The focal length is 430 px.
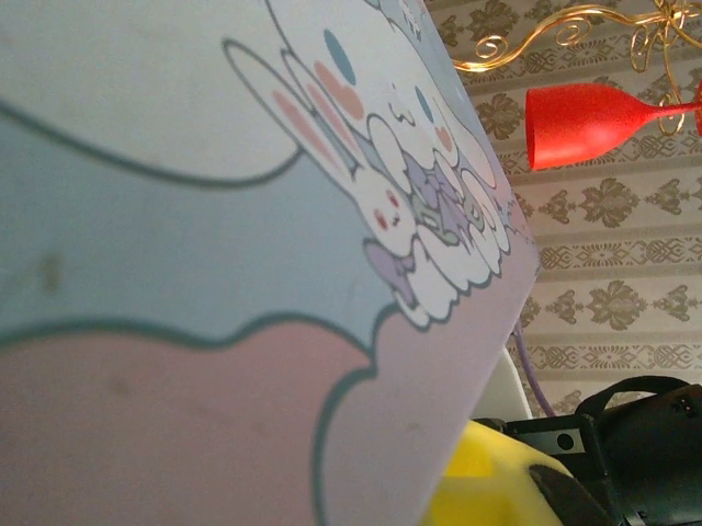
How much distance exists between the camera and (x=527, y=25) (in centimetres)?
61.3

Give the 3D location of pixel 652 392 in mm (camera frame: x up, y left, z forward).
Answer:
(-70, -161, 229)

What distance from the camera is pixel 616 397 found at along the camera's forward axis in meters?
0.240

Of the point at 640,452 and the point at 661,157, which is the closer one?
the point at 640,452

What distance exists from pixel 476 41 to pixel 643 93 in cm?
23.9

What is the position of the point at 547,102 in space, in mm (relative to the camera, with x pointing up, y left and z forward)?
(162, -193, 425)

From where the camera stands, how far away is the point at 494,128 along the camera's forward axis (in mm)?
623

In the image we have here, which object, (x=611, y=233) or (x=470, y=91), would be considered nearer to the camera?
(x=611, y=233)

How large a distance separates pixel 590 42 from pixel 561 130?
26.9 cm

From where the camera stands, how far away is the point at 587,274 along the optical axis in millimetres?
587

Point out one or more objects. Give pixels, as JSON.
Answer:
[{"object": "box lid", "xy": [219, 274]}]

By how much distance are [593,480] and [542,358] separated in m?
0.483

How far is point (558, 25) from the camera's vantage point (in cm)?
47.2

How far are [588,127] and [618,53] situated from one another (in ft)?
0.836

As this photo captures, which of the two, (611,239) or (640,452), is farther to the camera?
(611,239)

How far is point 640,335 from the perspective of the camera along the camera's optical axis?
56.9 centimetres

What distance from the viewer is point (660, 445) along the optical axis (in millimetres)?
197

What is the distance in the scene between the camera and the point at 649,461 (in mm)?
196
